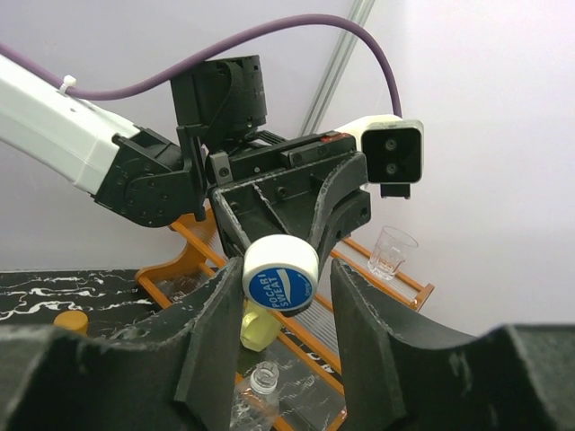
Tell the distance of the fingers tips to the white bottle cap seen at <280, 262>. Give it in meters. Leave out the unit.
0.025

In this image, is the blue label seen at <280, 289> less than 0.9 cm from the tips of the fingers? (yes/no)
no

